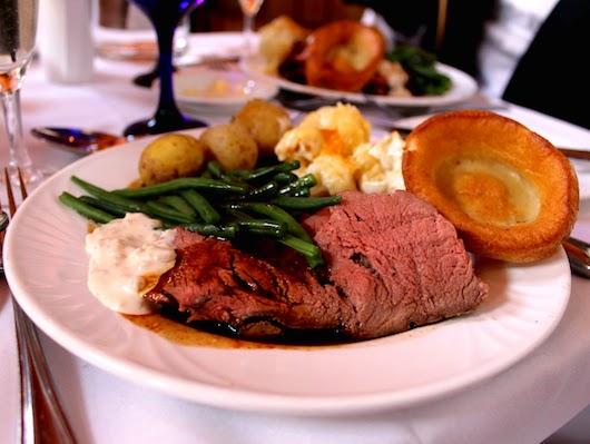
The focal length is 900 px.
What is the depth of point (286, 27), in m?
0.859
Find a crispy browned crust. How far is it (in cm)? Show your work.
Location: (493, 184)
Edge pixels: (413, 130), (569, 233)
Apparent span = √((569 − 413)² + (233 − 130)²) = 187 px
Actual span ≈ 11.1 cm
Depth = focal length × actual span ÷ apparent span = 900 × 11.1 ÷ 187 = 53.4 cm
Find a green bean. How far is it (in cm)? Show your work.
Location: (179, 187)
Edge pixels: (111, 191), (242, 186)
Apparent span = √((242 − 111)² + (191 − 186)²) = 131 px
Actual span ≈ 7.8 cm
Depth = focal length × actual span ÷ apparent span = 900 × 7.8 ÷ 131 = 53.6 cm
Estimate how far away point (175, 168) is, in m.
0.569
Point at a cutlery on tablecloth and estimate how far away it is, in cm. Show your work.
Location: (79, 138)
Edge pixels: (31, 132), (133, 139)
Apparent span = √((133 − 31)² + (139 − 132)²) = 102 px
Actual span ≈ 7.4 cm
Depth = focal length × actual span ÷ apparent span = 900 × 7.4 ÷ 102 = 65.3 cm
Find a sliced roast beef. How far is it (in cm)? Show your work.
Location: (343, 292)
Edge pixels: (146, 295), (470, 262)
Apparent span = √((470 − 146)² + (295 − 262)²) = 326 px
Actual span ≈ 16.7 cm
Depth = focal length × actual span ÷ apparent span = 900 × 16.7 ÷ 326 = 46.1 cm
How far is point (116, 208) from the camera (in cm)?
52.7
